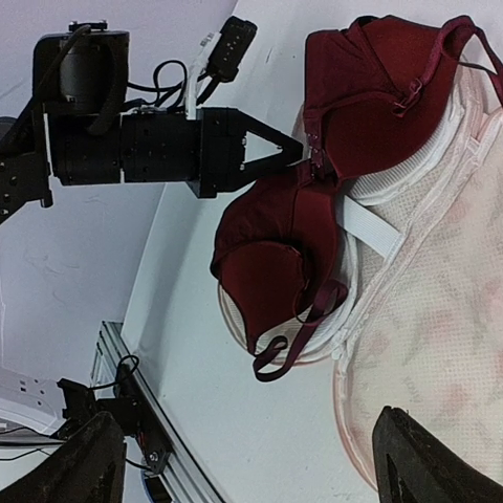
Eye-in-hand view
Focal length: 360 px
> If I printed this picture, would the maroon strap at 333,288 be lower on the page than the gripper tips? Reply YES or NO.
NO
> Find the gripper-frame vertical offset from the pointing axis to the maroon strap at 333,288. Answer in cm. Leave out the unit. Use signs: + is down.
5.3
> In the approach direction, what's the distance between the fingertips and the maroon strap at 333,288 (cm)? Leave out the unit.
16.4
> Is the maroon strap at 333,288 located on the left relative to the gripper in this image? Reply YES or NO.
NO
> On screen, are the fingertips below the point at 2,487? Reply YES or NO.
NO
